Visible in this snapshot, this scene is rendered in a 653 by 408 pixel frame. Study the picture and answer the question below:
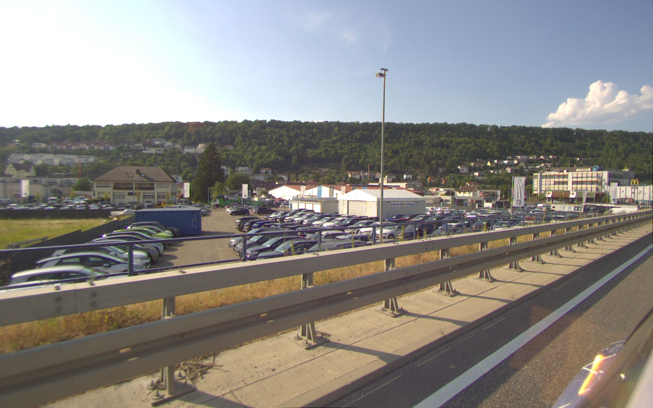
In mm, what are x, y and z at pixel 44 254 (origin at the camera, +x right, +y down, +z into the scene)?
(-13962, 2623, 16964)

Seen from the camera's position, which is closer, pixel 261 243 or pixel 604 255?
pixel 604 255

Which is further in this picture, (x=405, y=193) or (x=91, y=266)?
(x=405, y=193)

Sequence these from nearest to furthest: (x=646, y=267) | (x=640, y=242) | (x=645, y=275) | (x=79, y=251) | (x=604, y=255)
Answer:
(x=645, y=275) → (x=646, y=267) → (x=604, y=255) → (x=640, y=242) → (x=79, y=251)

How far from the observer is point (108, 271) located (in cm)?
1376

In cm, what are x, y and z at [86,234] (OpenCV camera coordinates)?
(-1601, 222, 2296)

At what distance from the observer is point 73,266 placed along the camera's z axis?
41.3ft

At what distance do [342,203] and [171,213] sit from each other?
3276cm

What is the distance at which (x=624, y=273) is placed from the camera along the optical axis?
6.80 meters

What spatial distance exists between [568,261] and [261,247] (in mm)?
15146

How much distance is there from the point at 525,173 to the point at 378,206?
20.5 m

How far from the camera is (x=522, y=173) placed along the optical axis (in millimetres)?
45850

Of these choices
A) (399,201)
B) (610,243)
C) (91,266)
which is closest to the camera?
(610,243)

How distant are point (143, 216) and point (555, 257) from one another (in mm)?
33963

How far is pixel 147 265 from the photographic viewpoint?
17.8 m

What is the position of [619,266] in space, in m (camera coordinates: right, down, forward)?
(6.42, 1.39, 7.30)

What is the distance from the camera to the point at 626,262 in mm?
7847

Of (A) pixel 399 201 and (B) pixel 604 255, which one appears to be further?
(A) pixel 399 201

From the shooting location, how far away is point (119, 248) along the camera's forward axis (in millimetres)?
20438

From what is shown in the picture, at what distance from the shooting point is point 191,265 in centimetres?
1924

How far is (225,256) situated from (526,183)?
4209cm

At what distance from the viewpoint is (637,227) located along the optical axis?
16.2m

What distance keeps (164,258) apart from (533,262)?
20.5 metres
